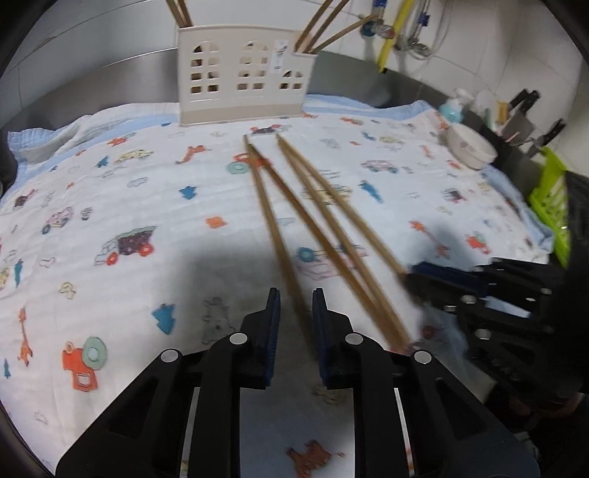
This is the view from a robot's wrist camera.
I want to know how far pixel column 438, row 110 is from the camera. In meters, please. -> The camera is 0.421 meters from pixel column 438, row 110.
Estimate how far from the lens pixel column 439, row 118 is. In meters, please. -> It's about 0.407 meters away.
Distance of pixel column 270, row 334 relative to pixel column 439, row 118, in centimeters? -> It's about 57.5 centimeters.
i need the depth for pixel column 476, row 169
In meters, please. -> 0.371 meters from the camera.
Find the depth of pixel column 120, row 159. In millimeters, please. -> Roughly 193 millimeters from the viewpoint.
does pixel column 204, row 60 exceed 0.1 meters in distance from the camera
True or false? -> True.
